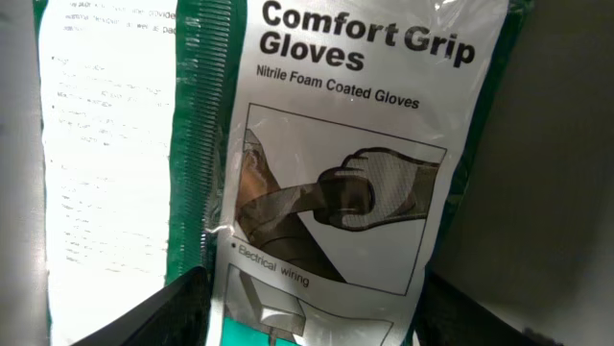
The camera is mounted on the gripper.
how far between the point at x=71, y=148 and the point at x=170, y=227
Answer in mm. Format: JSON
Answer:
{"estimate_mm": 45}
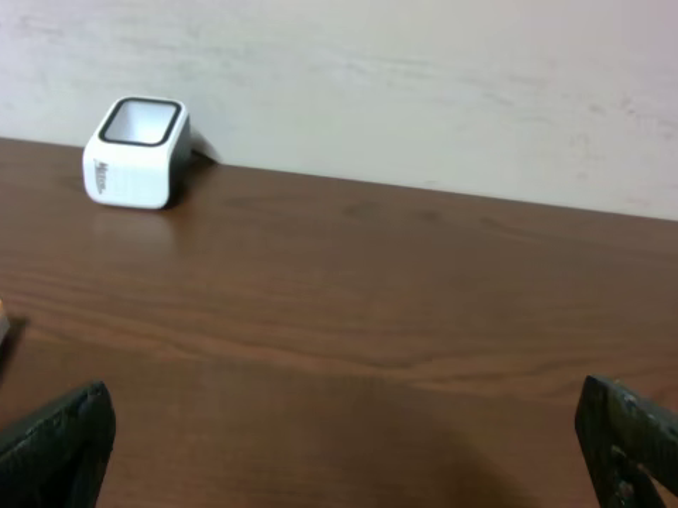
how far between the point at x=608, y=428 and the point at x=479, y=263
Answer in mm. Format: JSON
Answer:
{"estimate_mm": 396}
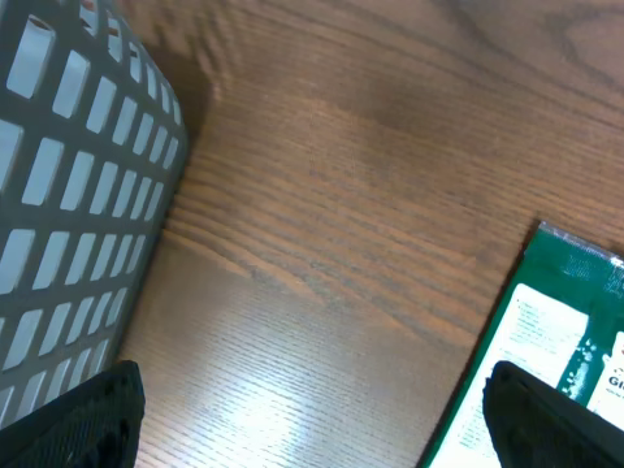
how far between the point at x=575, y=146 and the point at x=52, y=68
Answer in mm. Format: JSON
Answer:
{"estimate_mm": 321}
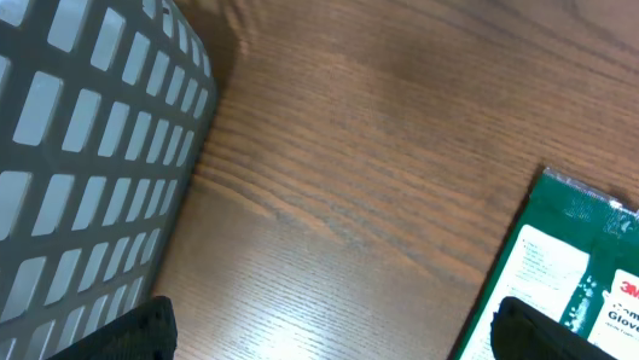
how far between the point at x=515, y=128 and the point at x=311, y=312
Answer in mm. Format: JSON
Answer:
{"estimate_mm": 216}
